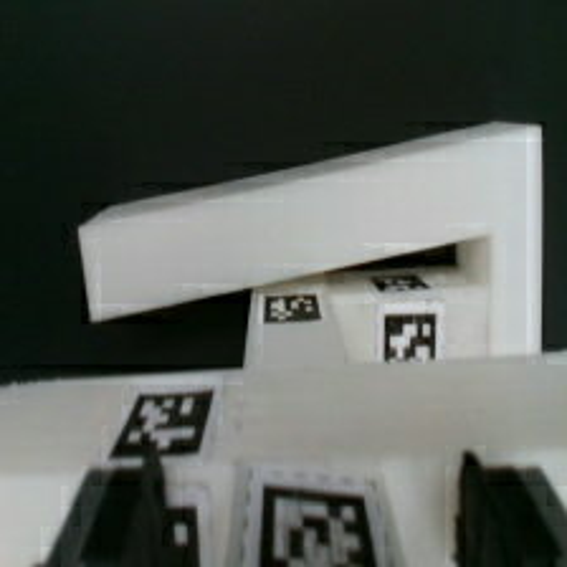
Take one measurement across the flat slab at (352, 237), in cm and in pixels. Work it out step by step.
True size ≈ 17.0 cm
Opposite edges: (79, 237), (540, 237)
Size in the image = 540 - 79 = 461 px
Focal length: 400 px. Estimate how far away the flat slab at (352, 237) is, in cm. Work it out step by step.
Distance from the camera = focal length · true size / size in the image = 400 · 17.0 / 461 = 14.8 cm
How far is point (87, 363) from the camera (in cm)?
18.0
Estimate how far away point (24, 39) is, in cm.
16.1
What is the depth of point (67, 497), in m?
0.08
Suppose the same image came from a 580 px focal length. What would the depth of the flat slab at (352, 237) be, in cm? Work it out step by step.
Distance from the camera = focal length · true size / size in the image = 580 · 17.0 / 461 = 21.4 cm
